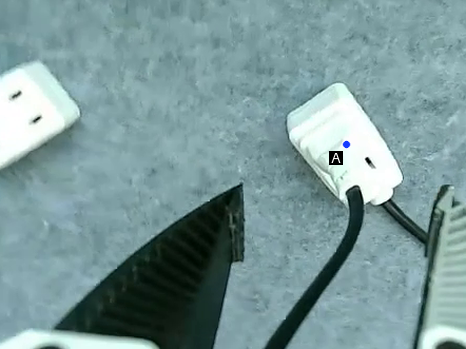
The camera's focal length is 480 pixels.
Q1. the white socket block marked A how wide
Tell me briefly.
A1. Roughly 31 mm.

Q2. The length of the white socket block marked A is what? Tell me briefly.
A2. Probably 53 mm.

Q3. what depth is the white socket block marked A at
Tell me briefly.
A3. Approximately 190 mm.

